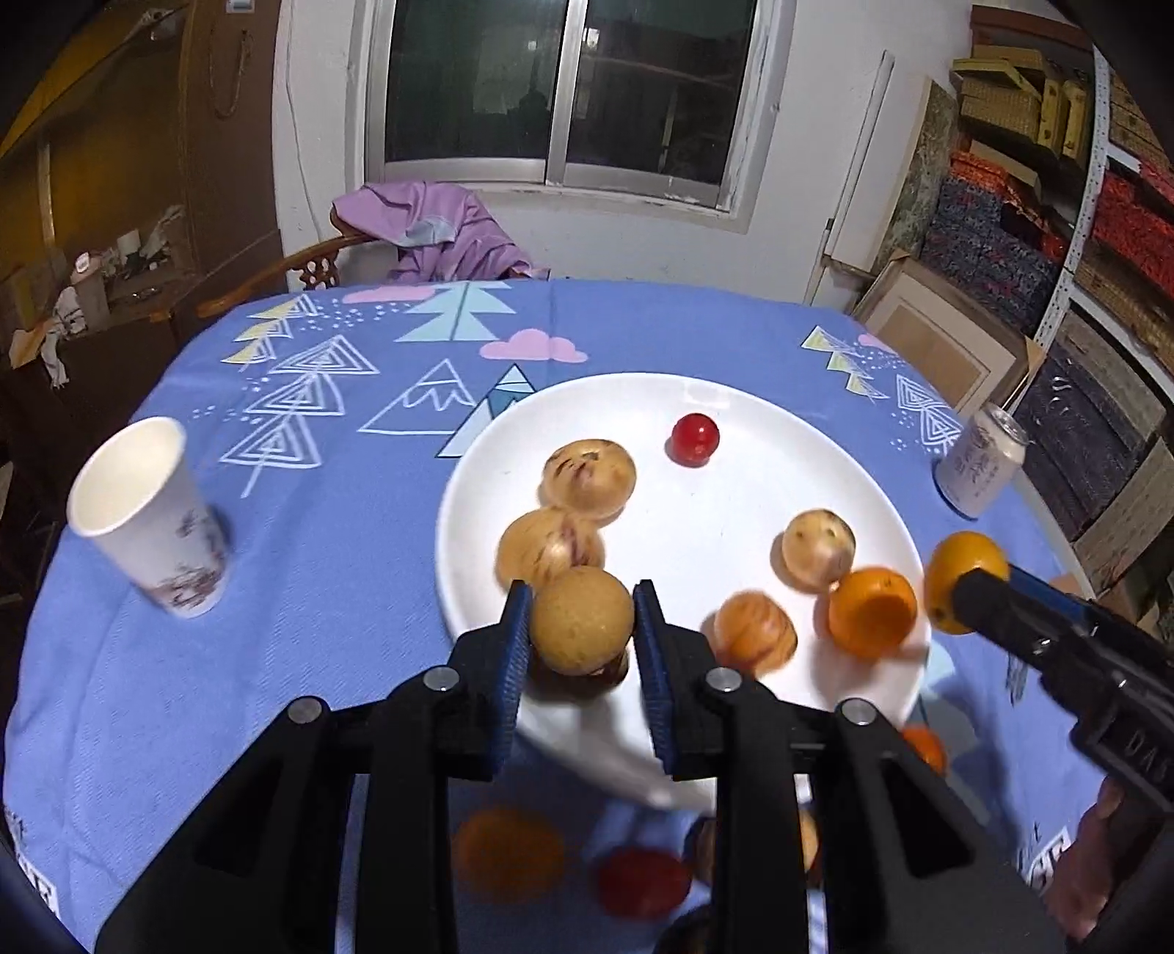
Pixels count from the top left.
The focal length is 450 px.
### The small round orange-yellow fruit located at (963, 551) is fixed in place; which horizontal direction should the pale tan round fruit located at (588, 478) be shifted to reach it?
right

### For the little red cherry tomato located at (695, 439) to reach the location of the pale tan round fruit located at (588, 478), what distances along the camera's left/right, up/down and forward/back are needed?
6.4 cm left / 2.4 cm down / 5.0 cm back

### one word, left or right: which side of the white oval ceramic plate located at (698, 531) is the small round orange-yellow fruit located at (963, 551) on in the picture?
right

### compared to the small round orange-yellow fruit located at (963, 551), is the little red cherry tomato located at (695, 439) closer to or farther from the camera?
farther

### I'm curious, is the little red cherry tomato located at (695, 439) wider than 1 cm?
yes

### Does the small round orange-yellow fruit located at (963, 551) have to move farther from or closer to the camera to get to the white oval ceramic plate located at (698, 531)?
farther

